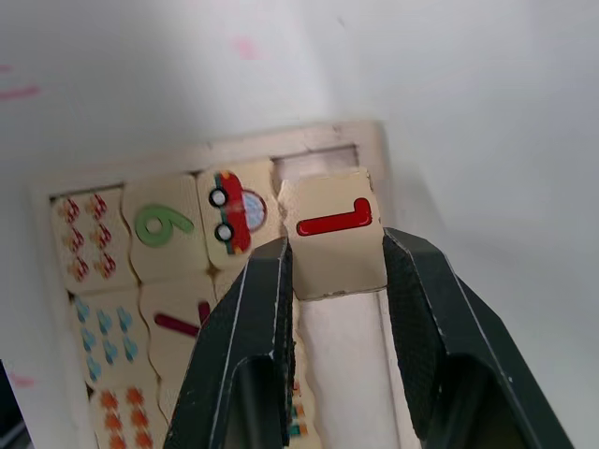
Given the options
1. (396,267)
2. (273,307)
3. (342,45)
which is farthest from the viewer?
(342,45)

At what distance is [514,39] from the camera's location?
123mm

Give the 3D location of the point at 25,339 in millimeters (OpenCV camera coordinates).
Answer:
(-108, 46, 143)

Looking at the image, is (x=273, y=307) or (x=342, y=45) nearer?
(x=273, y=307)

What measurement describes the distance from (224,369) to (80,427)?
0.405 ft

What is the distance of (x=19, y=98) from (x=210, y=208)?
0.275ft

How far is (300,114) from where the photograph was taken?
12.9 centimetres

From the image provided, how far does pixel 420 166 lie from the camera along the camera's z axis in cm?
12.8

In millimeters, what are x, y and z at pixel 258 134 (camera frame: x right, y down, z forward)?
(-15, -31, 130)

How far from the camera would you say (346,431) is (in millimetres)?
135

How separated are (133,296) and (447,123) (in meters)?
0.13

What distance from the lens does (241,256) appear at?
13.0 cm

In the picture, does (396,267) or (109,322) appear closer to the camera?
(396,267)

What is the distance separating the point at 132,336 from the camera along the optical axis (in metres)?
0.14

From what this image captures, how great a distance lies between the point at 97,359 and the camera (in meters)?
0.14

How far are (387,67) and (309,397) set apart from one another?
0.12 m

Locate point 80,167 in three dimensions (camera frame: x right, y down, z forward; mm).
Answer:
(-82, -20, 135)

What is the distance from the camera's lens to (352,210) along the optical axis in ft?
0.33

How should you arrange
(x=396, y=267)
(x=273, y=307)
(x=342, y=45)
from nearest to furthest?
(x=273, y=307)
(x=396, y=267)
(x=342, y=45)

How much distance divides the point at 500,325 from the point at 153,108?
4.97 inches

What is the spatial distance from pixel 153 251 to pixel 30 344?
0.07m

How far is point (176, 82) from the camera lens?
0.13 meters

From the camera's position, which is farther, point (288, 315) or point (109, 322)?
point (109, 322)
